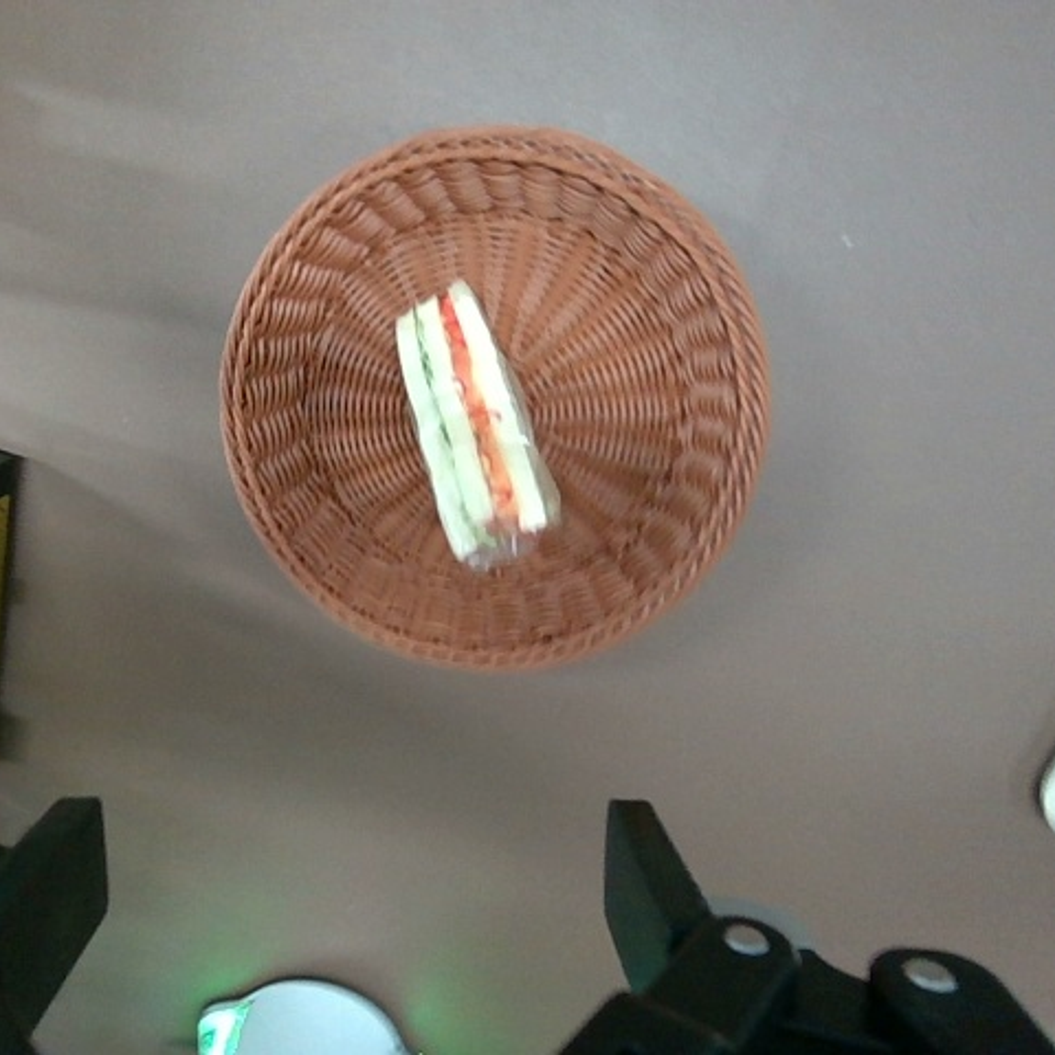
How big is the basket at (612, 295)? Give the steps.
Real size ≈ 28.8 cm
Opposite edges: (223, 398), (765, 398)
Size in the image = 765 - 223 = 542 px
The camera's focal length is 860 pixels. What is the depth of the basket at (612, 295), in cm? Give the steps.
Depth = focal length * real size / size in the image = 860 * 28.8 / 542 = 45.7 cm
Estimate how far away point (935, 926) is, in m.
0.59
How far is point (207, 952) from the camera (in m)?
0.69
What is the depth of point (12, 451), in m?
0.56
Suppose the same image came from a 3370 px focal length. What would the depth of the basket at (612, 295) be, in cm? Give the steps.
Depth = focal length * real size / size in the image = 3370 * 28.8 / 542 = 179.1 cm
